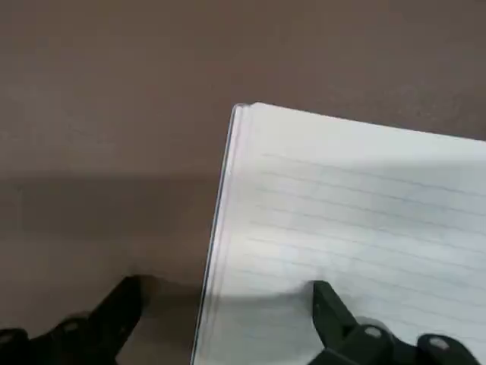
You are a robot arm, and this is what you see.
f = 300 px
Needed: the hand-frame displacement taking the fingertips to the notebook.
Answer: 2.6 inches right; 1.7 inches up; 0.6 inches back
